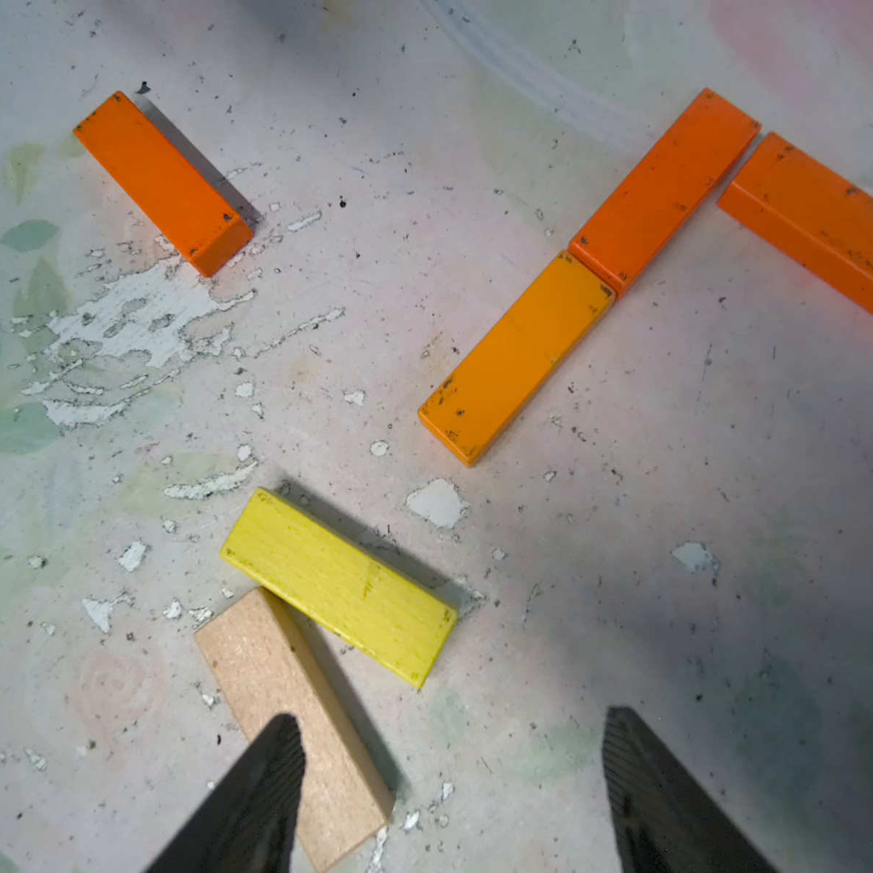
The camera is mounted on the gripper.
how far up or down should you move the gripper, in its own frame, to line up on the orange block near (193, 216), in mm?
78 mm up.
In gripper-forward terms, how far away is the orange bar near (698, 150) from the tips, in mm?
Roughly 170 mm.
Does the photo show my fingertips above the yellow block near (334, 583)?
No.
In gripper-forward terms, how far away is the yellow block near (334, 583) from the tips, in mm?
Roughly 81 mm.
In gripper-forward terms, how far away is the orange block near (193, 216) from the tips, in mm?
Roughly 170 mm.
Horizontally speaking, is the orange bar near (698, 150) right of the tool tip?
Yes.
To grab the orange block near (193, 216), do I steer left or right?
Left.
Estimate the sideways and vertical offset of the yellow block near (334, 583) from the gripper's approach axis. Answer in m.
0.041 m to the left, 0.035 m down.
